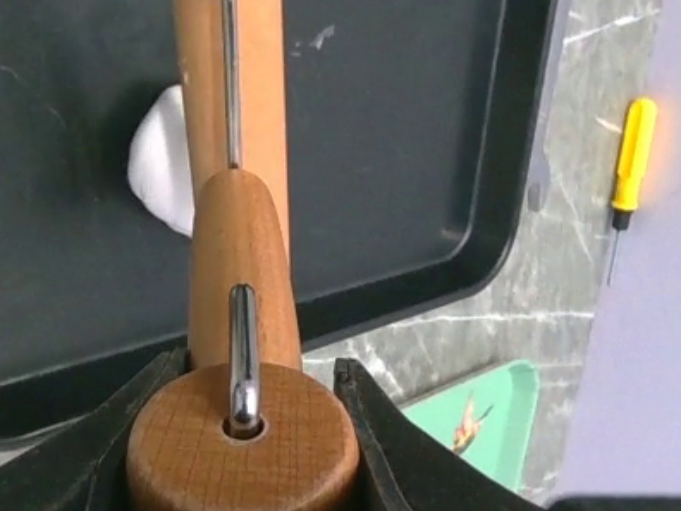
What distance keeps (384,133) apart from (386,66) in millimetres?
34

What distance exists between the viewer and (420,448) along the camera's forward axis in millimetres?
95

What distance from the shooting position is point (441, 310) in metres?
0.476

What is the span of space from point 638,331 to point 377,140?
1.141 feet

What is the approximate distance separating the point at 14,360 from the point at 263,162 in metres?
0.141

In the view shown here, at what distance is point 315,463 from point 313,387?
0.014 metres

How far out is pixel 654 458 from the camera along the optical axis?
0.636m

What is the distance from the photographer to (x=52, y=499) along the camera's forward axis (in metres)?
0.073

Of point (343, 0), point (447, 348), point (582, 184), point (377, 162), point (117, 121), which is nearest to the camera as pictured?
point (117, 121)

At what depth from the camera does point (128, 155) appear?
0.286 metres

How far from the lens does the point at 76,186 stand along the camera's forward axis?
275 millimetres

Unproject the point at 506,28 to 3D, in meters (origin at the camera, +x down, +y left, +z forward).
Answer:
(-0.126, -0.091, 0.426)

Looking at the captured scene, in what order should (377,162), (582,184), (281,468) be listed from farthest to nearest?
(582,184), (377,162), (281,468)

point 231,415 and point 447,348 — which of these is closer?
point 231,415

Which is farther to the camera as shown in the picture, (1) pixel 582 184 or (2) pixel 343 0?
(1) pixel 582 184

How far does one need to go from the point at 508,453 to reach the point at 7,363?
1.376 feet

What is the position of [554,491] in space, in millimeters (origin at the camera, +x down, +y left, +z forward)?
(223, -201, 714)

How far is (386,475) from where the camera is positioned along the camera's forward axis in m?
0.085

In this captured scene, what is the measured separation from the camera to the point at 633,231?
0.608 m

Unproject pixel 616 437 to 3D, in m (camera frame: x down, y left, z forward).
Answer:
(0.158, -0.237, 0.658)

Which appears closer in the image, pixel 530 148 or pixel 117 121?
pixel 117 121

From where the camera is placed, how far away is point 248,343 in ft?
0.359

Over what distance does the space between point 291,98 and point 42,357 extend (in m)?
0.154
